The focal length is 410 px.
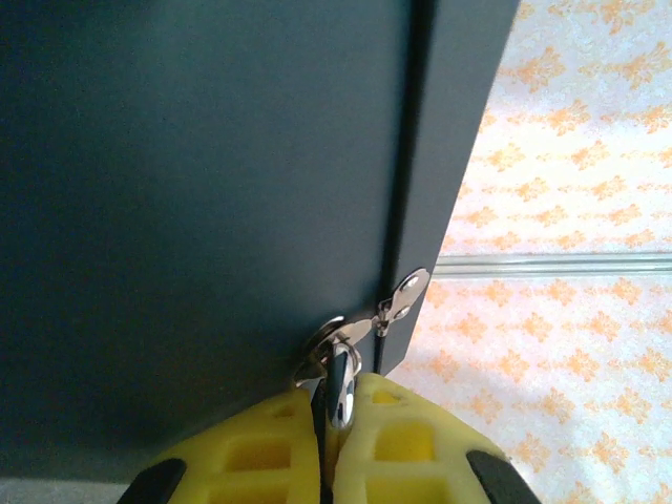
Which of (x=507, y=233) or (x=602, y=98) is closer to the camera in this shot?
(x=602, y=98)

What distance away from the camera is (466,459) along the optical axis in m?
0.060

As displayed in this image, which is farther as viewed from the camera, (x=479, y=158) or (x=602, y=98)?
(x=479, y=158)

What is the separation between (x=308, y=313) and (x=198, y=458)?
0.113 feet

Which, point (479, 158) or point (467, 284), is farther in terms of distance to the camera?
point (467, 284)

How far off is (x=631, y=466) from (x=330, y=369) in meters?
0.800

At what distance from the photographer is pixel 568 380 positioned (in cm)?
71.8

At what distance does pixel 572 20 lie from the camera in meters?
0.436

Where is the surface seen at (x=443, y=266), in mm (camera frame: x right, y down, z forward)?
(225, 26, 825)

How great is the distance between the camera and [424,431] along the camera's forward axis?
70 mm

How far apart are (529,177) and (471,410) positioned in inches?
15.62

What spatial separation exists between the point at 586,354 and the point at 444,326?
253 millimetres

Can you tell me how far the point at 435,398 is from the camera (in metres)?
0.717

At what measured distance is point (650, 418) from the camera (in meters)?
0.678

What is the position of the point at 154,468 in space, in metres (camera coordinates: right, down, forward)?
(-0.026, 0.032, 0.060)

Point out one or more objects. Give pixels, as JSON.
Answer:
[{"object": "silver hasp", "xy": [404, 294]}]

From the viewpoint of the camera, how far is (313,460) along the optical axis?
0.062m

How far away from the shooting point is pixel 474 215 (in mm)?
722
